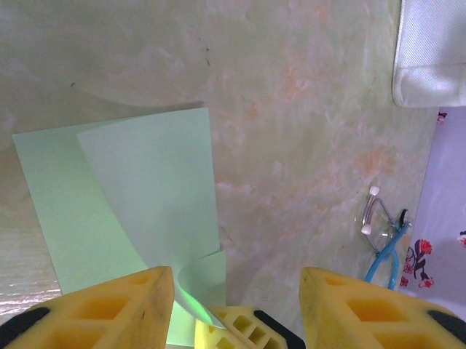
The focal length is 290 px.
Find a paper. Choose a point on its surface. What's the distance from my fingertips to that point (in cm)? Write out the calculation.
Where the fingertips would meet: at (236, 263), depth ≈ 9.5 cm
Paper: at (153, 201), depth ≈ 16.3 cm
Forward = object depth - fingertip depth = 16.3 - 9.5 = 6.8 cm
Right of the fingertips ≈ -4.7 cm
Down from the fingertips ≈ -1.4 cm
Distance = √(forward² + right² + down²) = √(6.8² + (-4.7)² + (-1.4)²) = 8.4 cm
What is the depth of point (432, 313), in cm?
6.3
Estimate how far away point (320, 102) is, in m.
0.268
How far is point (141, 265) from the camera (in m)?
0.165
